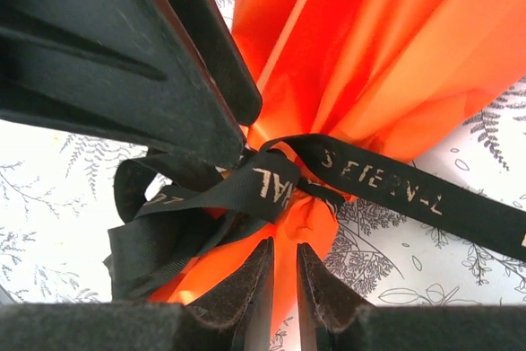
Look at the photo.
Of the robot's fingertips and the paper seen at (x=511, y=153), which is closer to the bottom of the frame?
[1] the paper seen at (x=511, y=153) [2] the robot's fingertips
2
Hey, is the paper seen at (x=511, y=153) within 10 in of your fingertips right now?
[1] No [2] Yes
2
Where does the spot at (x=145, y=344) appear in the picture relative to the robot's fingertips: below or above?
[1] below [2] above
1
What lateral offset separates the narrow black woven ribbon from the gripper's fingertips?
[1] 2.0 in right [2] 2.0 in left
2
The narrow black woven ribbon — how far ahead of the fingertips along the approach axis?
0.3 in.
